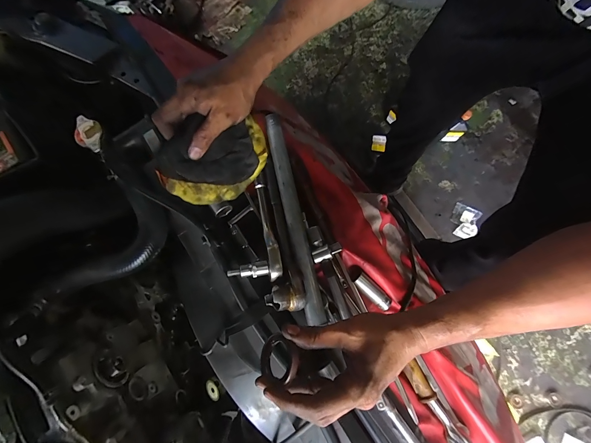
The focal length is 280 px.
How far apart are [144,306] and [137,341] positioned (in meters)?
0.07

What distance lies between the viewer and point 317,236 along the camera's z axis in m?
0.41

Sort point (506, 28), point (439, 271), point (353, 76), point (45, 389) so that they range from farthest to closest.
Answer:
point (353, 76) > point (439, 271) > point (506, 28) > point (45, 389)

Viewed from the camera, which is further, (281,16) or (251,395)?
(251,395)

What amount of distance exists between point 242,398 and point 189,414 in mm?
142

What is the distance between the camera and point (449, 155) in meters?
1.50

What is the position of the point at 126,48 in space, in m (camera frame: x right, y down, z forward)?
(-0.304, -0.310, 0.504)

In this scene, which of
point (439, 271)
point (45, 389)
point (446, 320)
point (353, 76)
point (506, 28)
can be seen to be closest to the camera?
point (446, 320)

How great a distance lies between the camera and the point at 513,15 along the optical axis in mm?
432

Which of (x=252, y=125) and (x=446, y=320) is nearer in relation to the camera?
(x=446, y=320)

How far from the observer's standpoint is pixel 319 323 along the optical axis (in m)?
0.37

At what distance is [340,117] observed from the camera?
1600 millimetres

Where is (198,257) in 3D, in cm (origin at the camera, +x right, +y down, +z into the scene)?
(-14.0, 5.1, 40.6)

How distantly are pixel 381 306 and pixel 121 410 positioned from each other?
40.7cm

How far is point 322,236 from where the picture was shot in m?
0.41

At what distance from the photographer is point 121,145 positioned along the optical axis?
1.522 ft

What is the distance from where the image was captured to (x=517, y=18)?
1.414 ft

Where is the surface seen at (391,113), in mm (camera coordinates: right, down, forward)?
(524, -586, 1525)

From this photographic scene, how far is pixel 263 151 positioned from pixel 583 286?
37.8 cm

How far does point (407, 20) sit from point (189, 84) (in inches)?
76.29

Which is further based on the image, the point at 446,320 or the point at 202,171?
the point at 202,171

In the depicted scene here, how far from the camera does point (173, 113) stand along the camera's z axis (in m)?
0.33

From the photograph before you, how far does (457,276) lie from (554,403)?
1.27 m
